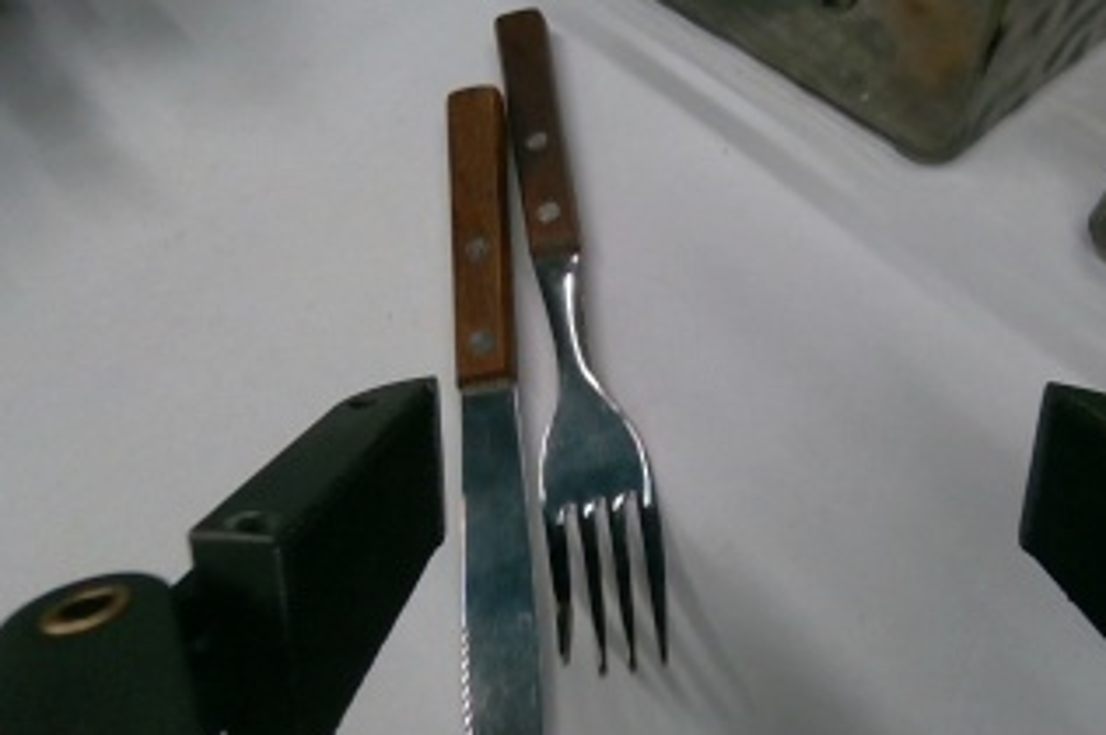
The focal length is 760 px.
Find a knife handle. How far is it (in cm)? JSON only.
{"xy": [474, 106], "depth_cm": 21.3}
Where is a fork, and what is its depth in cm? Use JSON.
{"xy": [593, 456], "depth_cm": 16.8}
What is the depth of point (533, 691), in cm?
14.3
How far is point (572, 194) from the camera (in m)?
0.20
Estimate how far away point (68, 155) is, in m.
0.24
